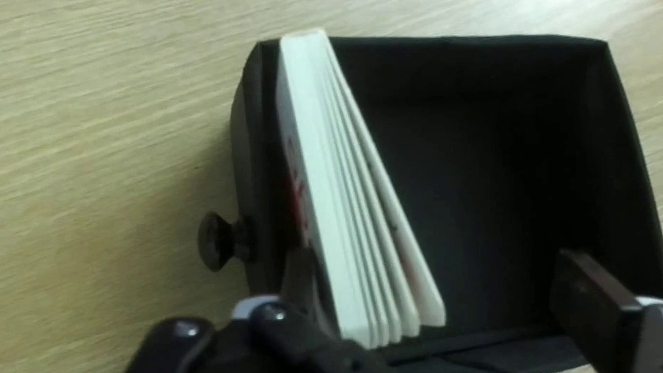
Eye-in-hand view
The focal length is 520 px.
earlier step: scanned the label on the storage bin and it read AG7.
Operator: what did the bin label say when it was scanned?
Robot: AG7
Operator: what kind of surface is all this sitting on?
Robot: a light wood-grain surface
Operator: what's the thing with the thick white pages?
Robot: it's a small book with thick, board-like pages.
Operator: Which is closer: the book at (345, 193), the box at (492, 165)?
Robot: the book
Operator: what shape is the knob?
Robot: round
